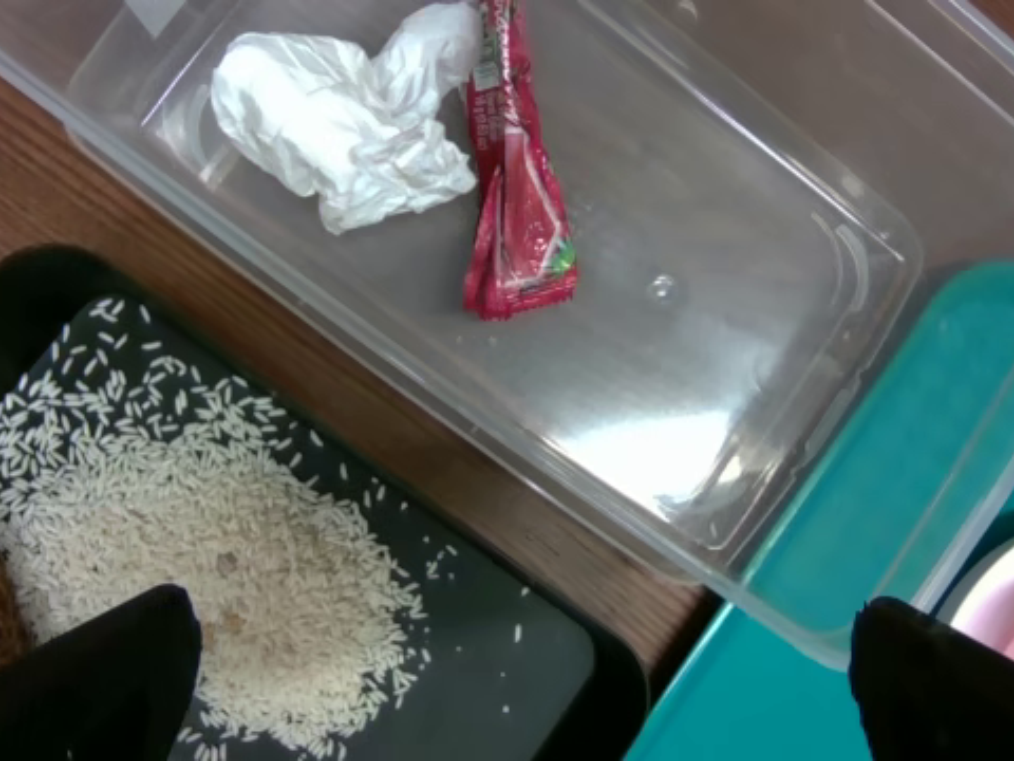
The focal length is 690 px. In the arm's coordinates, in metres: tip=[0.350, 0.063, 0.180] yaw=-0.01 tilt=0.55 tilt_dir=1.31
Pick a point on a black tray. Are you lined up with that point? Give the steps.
Black tray: pixel (41, 288)
Spot straight below the gripper: (457, 498)
Gap right in the image ~ -0.148 m
Gap up in the image ~ 0.075 m
Image right, in the arm's axes = (cos(yaw), sin(yaw)) = (cos(-0.01), sin(-0.01)) = (1.000, -0.010)
Image up, in the arm's axes = (-sin(yaw), cos(yaw)) = (0.010, 1.000)
Move = gap right * image right + gap up * image up = -0.148 * (1.000, -0.010) + 0.075 * (0.010, 1.000) = (-0.147, 0.076) m
Target = tip + move = (0.350, 0.063) + (-0.147, 0.076) = (0.203, 0.139) m
Length of the move = sqrt((-0.147)**2 + 0.076**2) = 0.165 m
Lined up (within 0.02 m)? 0.165 >= 0.02, so no
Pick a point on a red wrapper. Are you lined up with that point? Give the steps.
Red wrapper: pixel (522, 265)
Spot straight below the gripper: (457, 498)
Gap right in the image ~ 0.021 m
Gap up in the image ~ 0.088 m
Image right, in the arm's axes = (cos(yaw), sin(yaw)) = (cos(-0.01), sin(-0.01)) = (1.000, -0.010)
Image up, in the arm's axes = (-sin(yaw), cos(yaw)) = (0.010, 1.000)
Move = gap right * image right + gap up * image up = 0.021 * (1.000, -0.010) + 0.088 * (0.010, 1.000) = (0.022, 0.088) m
Target = tip + move = (0.350, 0.063) + (0.022, 0.088) = (0.372, 0.151) m
Length of the move = sqrt(0.022**2 + 0.088**2) = 0.091 m
Lined up (within 0.02 m)? 0.091 >= 0.02, so no
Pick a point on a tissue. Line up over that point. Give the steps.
Tissue: pixel (326, 113)
Spot straight below the gripper: (457, 498)
Gap right in the image ~ -0.047 m
Gap up in the image ~ 0.128 m
Image right, in the arm's axes = (cos(yaw), sin(yaw)) = (cos(-0.01), sin(-0.01)) = (1.000, -0.010)
Image up, in the arm's axes = (-sin(yaw), cos(yaw)) = (0.010, 1.000)
Move = gap right * image right + gap up * image up = -0.047 * (1.000, -0.010) + 0.128 * (0.010, 1.000) = (-0.046, 0.128) m
Target = tip + move = (0.350, 0.063) + (-0.046, 0.128) = (0.304, 0.191) m
Length of the move = sqrt((-0.046)**2 + 0.128**2) = 0.136 m
Lined up before the move (within 0.02 m)? 0.136 >= 0.02, so no
